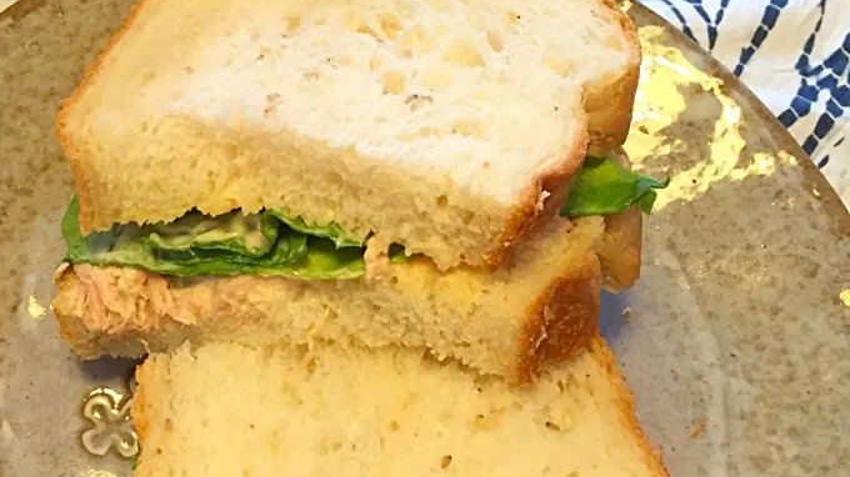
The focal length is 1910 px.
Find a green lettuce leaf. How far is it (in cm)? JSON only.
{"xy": [298, 236], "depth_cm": 37.0}
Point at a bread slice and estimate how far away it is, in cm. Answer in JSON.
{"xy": [374, 309], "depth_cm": 36.6}
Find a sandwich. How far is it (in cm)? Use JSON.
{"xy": [359, 146], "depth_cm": 35.8}
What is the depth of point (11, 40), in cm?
39.7
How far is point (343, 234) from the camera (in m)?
0.36
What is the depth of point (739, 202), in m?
0.39
